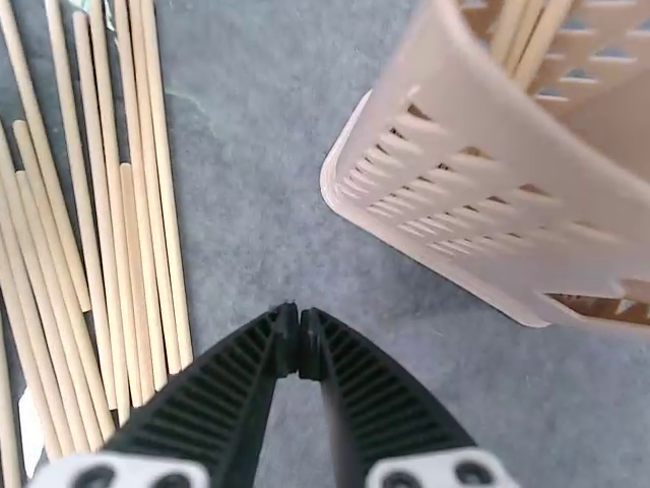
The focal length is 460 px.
how far away is the spot at pixel (x=301, y=252) from the camera in this shot
Give it in centimetres.
=> 22.6
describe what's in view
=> A bunch of thin, light wooden sticks lies on the left, and a pale pinkish plastic holder with slotted sides is at the upper right with a few more sticks inside. Black ribbed gripper fingers come in from the bottom edge.
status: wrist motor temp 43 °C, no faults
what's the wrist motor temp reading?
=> The wrist motor is at 43 °C.
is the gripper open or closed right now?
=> The gripper looks closed, with its fingertips together.
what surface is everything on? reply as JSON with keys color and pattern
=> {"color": "grey", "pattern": "mottled"}
